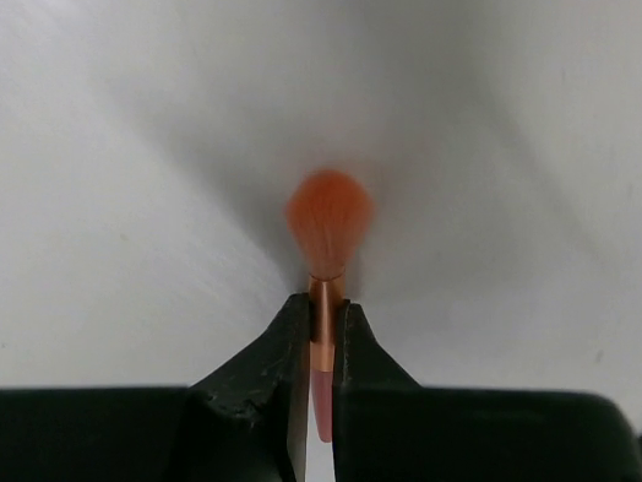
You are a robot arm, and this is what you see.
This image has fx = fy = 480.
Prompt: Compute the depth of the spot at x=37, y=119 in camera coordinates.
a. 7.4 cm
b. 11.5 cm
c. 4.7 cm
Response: b. 11.5 cm

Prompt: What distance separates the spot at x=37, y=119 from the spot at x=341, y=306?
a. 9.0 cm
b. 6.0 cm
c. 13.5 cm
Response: a. 9.0 cm

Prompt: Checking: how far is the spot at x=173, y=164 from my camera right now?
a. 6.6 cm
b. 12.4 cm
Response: b. 12.4 cm

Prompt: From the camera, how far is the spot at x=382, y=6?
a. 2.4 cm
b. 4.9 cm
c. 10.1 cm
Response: c. 10.1 cm

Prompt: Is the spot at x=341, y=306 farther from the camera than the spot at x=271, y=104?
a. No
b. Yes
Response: b. Yes

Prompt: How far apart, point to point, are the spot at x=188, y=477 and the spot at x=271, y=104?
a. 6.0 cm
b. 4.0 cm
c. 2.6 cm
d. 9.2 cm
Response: d. 9.2 cm

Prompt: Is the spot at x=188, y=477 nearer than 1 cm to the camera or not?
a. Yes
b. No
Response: b. No

